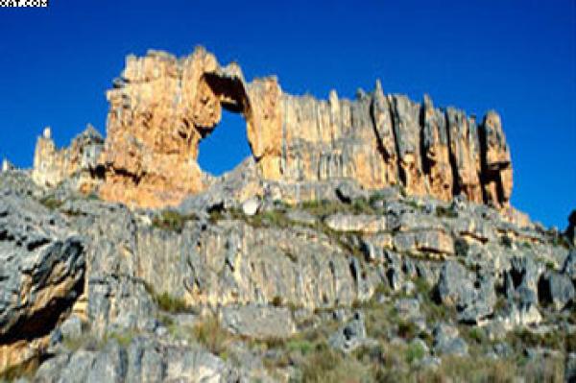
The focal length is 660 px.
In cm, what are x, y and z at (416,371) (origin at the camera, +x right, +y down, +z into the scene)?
(269, 377, 1390)

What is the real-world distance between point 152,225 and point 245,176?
487 inches

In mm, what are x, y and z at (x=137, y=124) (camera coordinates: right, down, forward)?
(-7953, -3557, 35000)

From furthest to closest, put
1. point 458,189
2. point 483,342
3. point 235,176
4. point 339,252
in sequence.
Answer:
1. point 458,189
2. point 235,176
3. point 339,252
4. point 483,342

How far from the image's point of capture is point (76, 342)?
9.07 metres

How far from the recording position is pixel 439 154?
1793 inches

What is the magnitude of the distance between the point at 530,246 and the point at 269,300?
67.2ft

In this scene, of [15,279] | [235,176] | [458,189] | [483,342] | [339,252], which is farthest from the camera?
[458,189]

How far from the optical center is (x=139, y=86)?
3584cm

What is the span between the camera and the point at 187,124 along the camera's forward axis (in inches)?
1449

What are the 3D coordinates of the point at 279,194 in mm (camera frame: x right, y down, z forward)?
(-476, 168, 38531)

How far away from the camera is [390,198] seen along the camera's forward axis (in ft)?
130

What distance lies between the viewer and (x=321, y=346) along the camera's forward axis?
1853 centimetres

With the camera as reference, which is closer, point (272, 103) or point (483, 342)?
point (483, 342)

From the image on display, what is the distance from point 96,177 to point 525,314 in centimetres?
2221

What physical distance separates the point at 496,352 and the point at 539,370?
24.0 feet

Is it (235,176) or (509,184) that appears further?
(509,184)

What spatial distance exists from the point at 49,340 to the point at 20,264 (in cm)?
139

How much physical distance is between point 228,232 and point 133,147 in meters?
12.2

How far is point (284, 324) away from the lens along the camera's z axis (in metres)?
22.5

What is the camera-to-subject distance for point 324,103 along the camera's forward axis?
44.3 metres

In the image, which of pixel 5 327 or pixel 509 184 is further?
pixel 509 184

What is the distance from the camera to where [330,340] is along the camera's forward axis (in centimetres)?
1959
